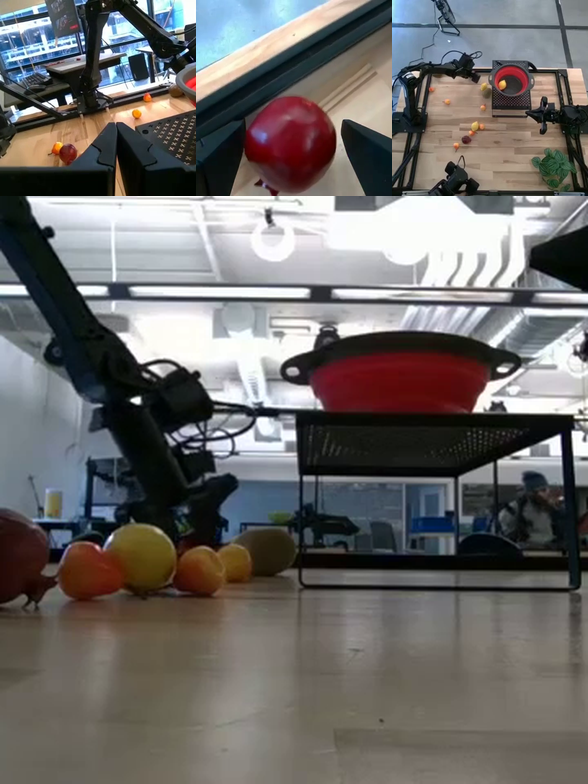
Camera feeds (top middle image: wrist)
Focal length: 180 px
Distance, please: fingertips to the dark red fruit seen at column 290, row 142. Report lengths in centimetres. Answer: That's about 2.4cm.
